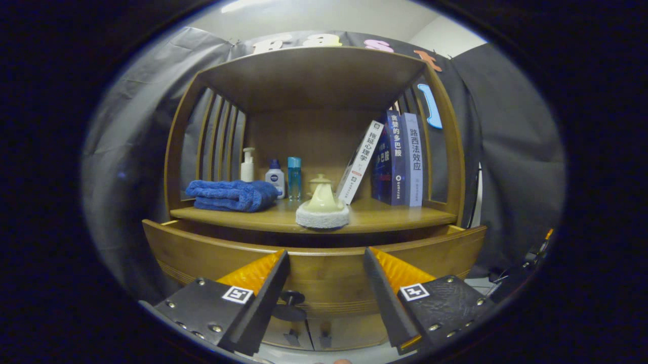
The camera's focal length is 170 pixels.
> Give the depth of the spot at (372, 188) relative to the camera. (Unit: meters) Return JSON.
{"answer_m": 0.542}
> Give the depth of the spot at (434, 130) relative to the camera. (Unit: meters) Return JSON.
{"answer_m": 0.604}
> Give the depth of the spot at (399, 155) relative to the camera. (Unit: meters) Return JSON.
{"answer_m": 0.364}
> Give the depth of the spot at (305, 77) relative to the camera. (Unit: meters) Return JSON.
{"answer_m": 0.332}
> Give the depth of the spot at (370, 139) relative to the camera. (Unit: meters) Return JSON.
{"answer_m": 0.390}
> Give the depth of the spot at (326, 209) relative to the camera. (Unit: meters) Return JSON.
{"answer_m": 0.217}
